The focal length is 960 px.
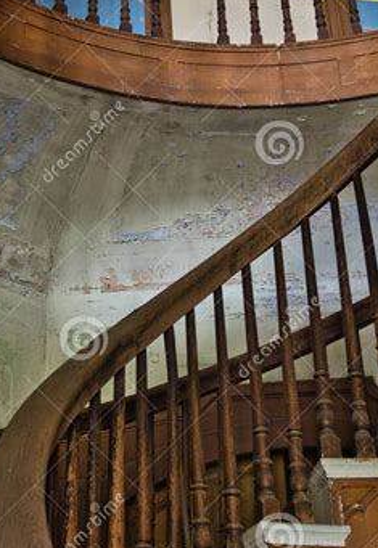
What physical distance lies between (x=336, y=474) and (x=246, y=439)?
162 cm

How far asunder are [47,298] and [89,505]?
2.75m

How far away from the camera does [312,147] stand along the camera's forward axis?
488cm

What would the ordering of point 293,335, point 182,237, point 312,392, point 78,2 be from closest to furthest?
1. point 293,335
2. point 312,392
3. point 182,237
4. point 78,2

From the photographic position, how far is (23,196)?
4.83 metres

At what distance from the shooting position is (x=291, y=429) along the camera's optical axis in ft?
8.21

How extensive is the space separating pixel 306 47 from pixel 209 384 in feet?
6.10

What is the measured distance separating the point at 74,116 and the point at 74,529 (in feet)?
9.06

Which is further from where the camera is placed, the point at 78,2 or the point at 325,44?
the point at 78,2

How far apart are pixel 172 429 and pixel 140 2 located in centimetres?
460

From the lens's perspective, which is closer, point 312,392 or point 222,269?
point 222,269

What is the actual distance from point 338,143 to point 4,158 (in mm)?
1683

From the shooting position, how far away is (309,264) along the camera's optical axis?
2815 millimetres

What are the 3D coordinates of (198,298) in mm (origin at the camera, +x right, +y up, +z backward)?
(26, -66, -2627)

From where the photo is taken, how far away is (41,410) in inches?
89.0

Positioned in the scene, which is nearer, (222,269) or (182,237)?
(222,269)

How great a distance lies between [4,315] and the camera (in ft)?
15.7

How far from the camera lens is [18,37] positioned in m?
4.23

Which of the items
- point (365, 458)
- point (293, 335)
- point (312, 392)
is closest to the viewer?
point (365, 458)

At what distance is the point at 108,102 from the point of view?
4.50 metres

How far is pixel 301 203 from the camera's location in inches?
111

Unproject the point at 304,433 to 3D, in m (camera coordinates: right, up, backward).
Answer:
(0.49, -0.67, -4.05)

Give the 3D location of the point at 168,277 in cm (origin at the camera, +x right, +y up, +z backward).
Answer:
(-11, -2, -503)
